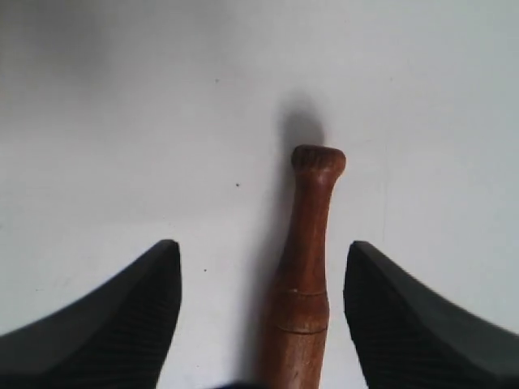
<question>What distance lies between the shaft located at [305, 275] and the tips of the gripper?</question>
<answer>Around 2.1 inches, I'd say.</answer>
